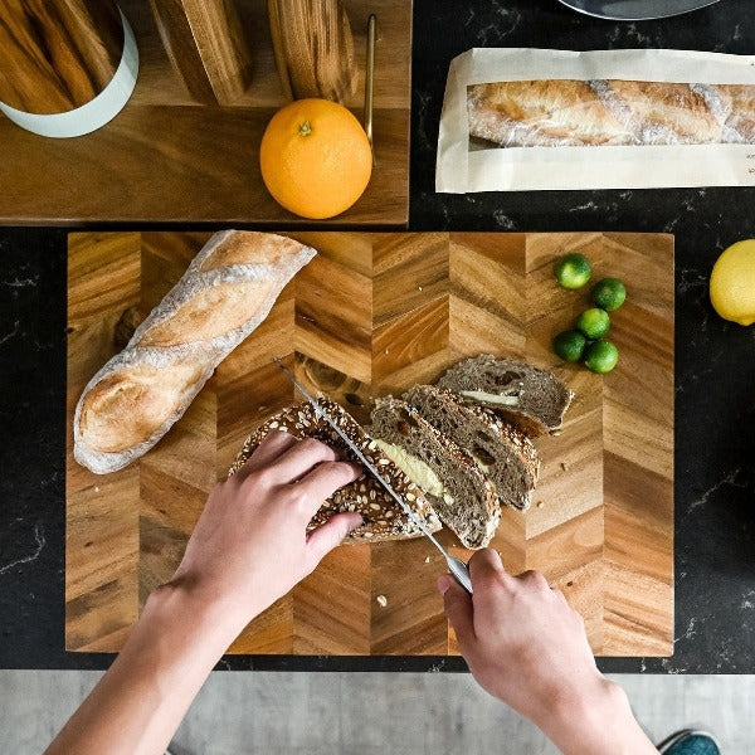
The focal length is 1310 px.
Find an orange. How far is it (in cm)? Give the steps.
Pixel: (315, 157)
Endpoints: (301, 100), (330, 217)
Size in pixels = √((330 - 301)² + (217 - 100)²) = 121 px
Real size ≈ 8.2 cm
Distance from the camera = focal length × real size / size in pixels = 1310 × 8.2 / 121 = 88.8 cm
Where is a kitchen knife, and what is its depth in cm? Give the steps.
Pixel: (371, 469)
Endpoints: (276, 359), (469, 593)
Size in pixels = √((469 - 276)² + (593 - 359)²) = 303 px
Real size ≈ 20.6 cm
Distance from the camera = focal length × real size / size in pixels = 1310 × 20.6 / 303 = 89.1 cm
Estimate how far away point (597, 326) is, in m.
0.961
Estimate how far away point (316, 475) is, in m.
0.898
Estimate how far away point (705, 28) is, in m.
1.007
